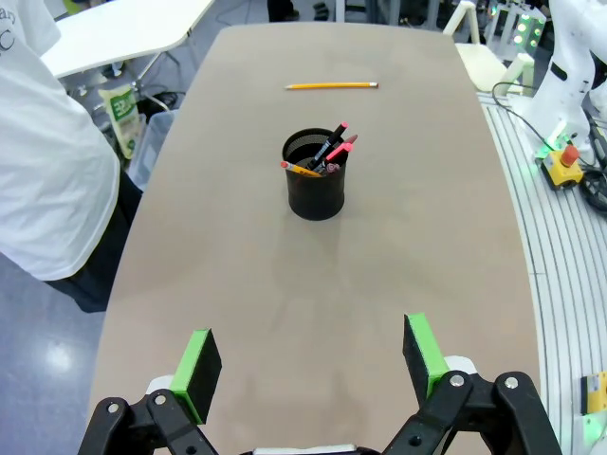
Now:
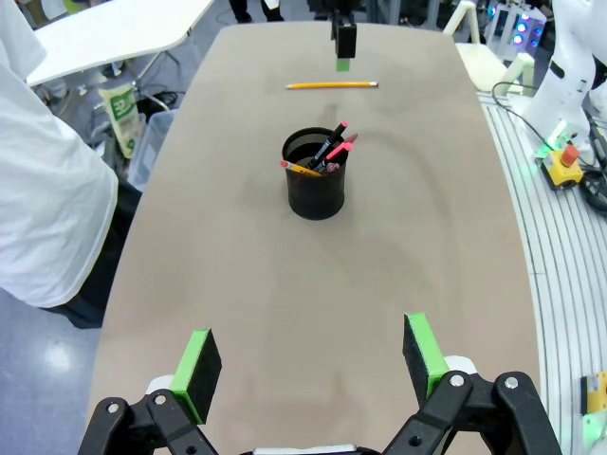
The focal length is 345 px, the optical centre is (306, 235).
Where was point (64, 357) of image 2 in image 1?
[64, 358]
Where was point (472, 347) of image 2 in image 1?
[472, 347]
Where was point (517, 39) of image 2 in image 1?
[517, 39]
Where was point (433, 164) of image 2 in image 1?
[433, 164]
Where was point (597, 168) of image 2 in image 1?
[598, 168]
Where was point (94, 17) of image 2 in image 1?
[95, 17]
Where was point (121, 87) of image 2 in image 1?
[122, 88]
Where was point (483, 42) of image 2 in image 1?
[483, 42]
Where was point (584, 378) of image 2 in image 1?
[584, 378]
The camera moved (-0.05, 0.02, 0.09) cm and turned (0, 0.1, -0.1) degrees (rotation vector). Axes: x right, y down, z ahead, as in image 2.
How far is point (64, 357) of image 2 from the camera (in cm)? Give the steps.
Same point in image 1: (64, 358)
Lens distortion: too large to triangulate
Depth: about 130.0 cm
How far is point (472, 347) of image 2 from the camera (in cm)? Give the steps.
Same point in image 1: (472, 347)
Lens distortion: too large to triangulate
Depth: about 38.7 cm
